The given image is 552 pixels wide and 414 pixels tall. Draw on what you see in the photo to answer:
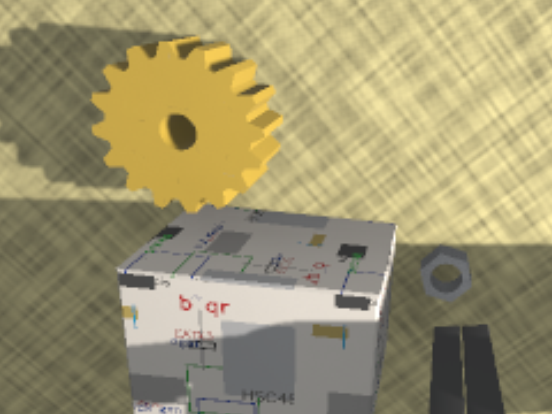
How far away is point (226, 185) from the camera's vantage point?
7.48 inches

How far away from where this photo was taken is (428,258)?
0.650 ft

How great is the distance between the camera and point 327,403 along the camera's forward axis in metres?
0.169

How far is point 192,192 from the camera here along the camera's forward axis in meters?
0.194

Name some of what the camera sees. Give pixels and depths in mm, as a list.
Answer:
- gear [169, 139]: 193 mm
- nut [445, 286]: 201 mm
- box [258, 320]: 165 mm

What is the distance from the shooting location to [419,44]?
18.1 cm

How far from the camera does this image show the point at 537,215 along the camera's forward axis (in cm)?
18.8

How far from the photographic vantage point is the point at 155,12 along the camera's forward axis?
0.201 metres

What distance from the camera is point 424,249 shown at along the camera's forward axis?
0.664ft
